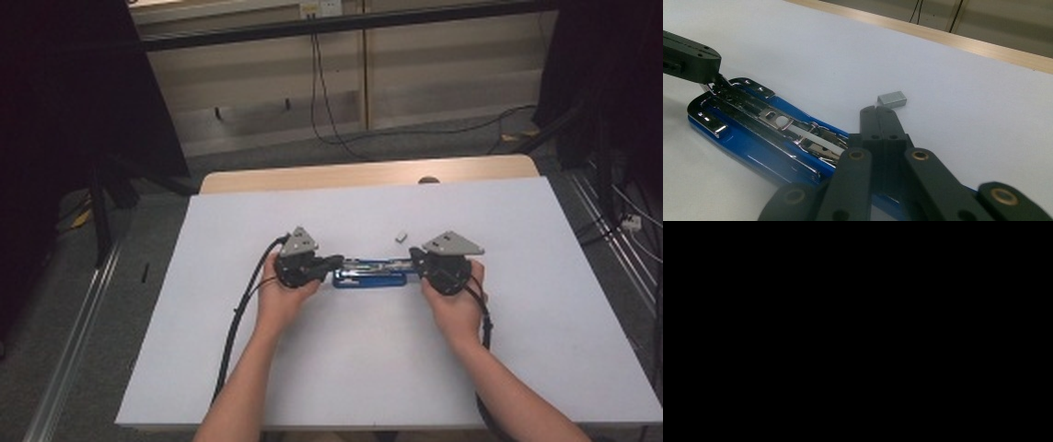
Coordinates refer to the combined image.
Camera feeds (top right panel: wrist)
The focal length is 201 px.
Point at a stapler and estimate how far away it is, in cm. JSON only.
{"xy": [754, 142], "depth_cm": 13.6}
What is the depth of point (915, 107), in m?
0.185
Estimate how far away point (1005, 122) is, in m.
0.179
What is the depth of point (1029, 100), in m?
0.202
